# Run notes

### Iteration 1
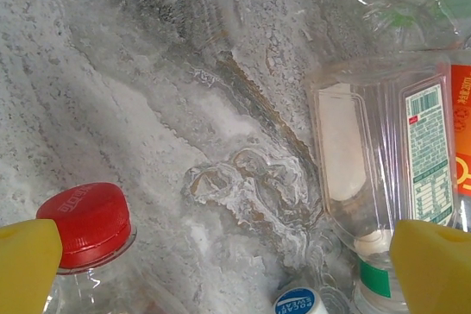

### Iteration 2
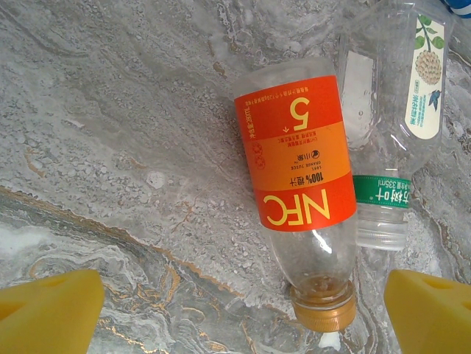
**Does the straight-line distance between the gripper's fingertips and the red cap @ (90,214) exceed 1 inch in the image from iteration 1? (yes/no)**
Yes

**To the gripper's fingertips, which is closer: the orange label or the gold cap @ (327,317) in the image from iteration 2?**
The orange label

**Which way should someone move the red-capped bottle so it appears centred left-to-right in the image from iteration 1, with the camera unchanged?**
Right

